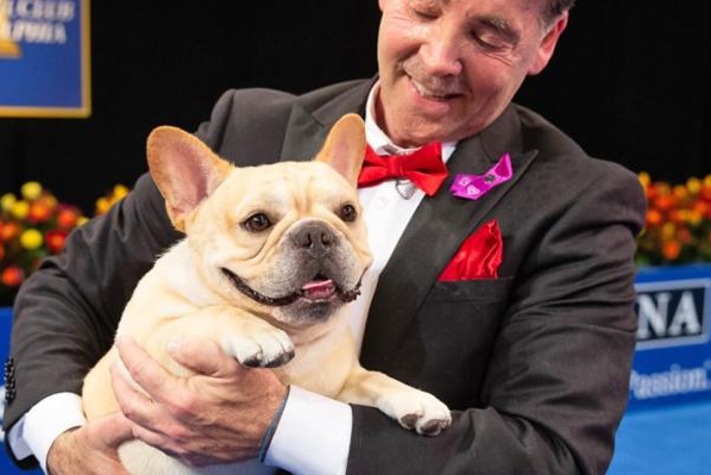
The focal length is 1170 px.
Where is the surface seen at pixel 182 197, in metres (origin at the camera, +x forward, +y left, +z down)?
(1.43, 0.21, -0.05)

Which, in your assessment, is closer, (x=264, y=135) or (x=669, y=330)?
(x=264, y=135)

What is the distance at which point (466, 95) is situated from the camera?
143 centimetres

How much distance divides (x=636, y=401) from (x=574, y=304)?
16.0ft

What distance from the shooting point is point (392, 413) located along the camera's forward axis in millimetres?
1263

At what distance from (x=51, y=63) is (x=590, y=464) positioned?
541cm

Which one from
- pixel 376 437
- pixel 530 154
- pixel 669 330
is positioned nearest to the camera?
pixel 376 437

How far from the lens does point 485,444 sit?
1229 millimetres

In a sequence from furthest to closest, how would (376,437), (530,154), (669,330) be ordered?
(669,330) → (530,154) → (376,437)

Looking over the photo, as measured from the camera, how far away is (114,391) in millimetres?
1326

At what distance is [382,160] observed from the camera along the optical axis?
150 cm

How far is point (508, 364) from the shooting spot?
4.46ft

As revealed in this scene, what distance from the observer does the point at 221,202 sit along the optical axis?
54.1 inches

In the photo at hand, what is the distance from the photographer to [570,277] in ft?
4.53

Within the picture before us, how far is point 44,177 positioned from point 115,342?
5152 mm

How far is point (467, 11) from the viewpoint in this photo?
53.8 inches

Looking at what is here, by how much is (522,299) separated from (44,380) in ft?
2.02

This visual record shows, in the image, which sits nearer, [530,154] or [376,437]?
[376,437]

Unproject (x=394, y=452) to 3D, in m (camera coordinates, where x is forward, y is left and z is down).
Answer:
(1.22, -0.04, 0.23)

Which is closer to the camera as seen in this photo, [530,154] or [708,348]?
[530,154]

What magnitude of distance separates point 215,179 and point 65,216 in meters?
3.62

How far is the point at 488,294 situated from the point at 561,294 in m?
0.09

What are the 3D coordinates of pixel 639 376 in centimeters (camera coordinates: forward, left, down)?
(590, -143, 70)
